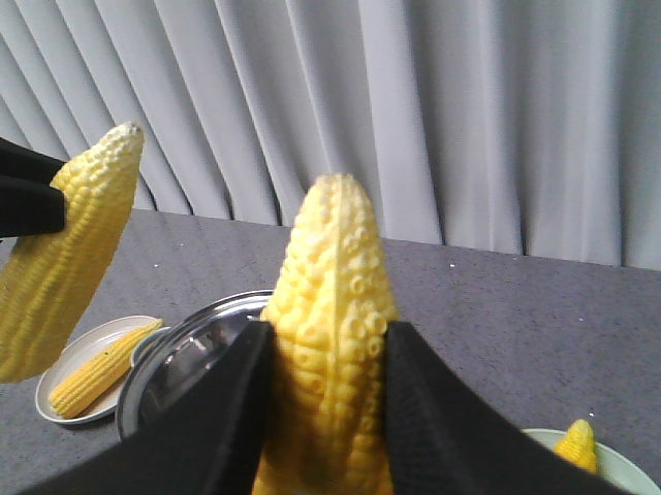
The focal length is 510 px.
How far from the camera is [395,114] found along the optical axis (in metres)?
0.737

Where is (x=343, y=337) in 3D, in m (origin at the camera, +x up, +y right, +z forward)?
(-0.022, 0.003, 0.105)

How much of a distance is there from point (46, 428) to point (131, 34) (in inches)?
26.33

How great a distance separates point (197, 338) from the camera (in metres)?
0.614

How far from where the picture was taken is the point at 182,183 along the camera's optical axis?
110.5cm

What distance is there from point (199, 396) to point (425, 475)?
37mm

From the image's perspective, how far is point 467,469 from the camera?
0.064 metres

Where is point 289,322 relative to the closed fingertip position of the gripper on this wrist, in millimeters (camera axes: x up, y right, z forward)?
(11, -9, -12)

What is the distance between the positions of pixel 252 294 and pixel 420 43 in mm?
391

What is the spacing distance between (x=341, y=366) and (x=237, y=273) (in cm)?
83.3

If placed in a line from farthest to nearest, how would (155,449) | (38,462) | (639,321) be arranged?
(38,462)
(639,321)
(155,449)

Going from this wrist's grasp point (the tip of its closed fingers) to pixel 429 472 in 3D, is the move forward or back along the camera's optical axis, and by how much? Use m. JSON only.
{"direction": "back", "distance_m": 0.045}

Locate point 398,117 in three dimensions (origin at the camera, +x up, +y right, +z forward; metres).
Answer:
(0.165, 0.097, 0.735)

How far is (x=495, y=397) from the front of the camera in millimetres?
577

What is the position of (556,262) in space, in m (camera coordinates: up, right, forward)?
(-0.045, 0.325, 0.740)

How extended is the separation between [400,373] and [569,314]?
2.068ft

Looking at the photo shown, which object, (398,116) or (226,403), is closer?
(226,403)

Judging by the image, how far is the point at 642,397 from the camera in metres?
0.531

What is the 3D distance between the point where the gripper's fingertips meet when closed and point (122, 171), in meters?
0.181

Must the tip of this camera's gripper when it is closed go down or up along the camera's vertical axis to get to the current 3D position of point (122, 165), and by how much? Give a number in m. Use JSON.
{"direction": "up", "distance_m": 0.063}

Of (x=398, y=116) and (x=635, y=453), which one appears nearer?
(x=635, y=453)

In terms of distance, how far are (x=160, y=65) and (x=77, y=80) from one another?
264 mm

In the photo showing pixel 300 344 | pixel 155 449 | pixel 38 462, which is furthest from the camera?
pixel 38 462

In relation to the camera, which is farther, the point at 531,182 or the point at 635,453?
the point at 531,182

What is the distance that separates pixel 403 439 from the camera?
9.5 centimetres

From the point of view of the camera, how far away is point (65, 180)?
0.254 m

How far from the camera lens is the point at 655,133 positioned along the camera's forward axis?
596 mm
